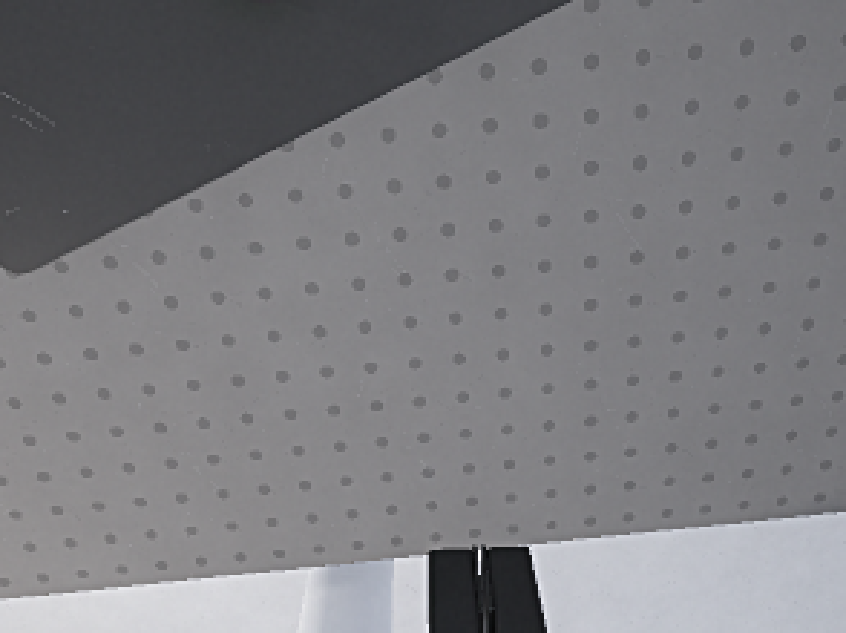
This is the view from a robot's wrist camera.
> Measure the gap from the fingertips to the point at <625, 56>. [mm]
Distance from the claw tips to the point at <625, 56> is estimated at 373mm.
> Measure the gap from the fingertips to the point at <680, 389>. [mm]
Distance from the claw tips to the point at <680, 389> is estimated at 415mm.
